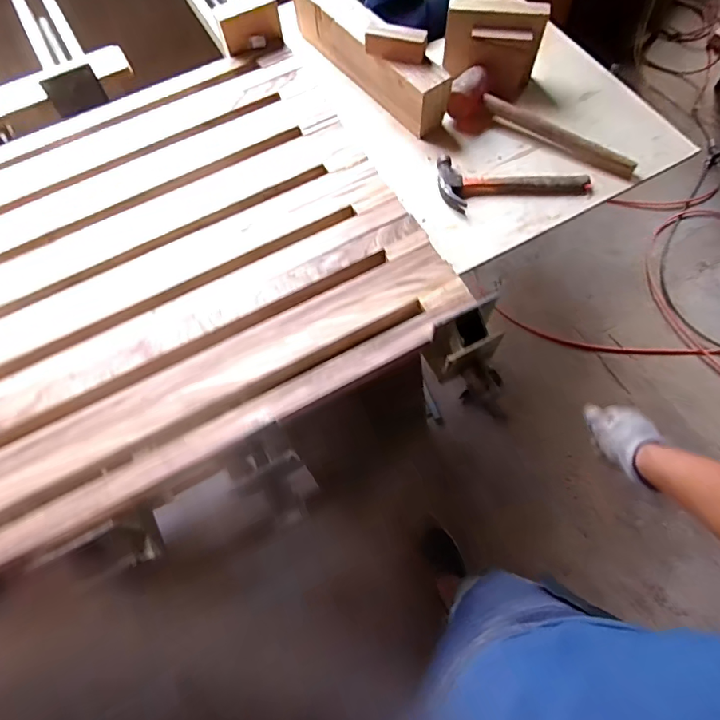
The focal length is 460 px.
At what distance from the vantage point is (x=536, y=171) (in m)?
0.903

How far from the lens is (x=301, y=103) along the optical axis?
912 mm

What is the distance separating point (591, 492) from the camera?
148.0 cm

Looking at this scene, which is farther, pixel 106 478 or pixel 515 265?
pixel 515 265

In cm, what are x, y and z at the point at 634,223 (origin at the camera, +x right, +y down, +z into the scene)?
(103.1, -51.2, 172.1)

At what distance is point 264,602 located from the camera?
1.520 meters

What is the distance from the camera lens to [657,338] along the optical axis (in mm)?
1644

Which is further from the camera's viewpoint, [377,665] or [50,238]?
[377,665]

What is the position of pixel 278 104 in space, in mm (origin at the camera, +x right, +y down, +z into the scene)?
(-165, -516, 924)

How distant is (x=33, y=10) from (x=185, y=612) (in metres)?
1.717

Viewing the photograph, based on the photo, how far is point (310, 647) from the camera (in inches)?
58.31

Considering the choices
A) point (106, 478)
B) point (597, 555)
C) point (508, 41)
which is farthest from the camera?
point (597, 555)

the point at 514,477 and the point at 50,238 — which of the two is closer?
the point at 50,238

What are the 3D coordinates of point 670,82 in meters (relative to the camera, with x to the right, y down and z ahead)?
(1.293, -1.156, 1.909)

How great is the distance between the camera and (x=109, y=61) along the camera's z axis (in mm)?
1005

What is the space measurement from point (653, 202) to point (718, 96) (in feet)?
1.745

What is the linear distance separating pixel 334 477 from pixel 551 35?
131.7 cm

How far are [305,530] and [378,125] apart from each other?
4.133 ft

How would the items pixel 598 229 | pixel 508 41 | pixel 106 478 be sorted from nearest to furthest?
pixel 106 478 → pixel 508 41 → pixel 598 229

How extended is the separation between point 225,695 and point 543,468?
3.952 ft

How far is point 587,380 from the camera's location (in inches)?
61.96

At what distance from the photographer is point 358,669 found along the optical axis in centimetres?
144.2

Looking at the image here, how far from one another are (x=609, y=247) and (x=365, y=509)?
131.4cm
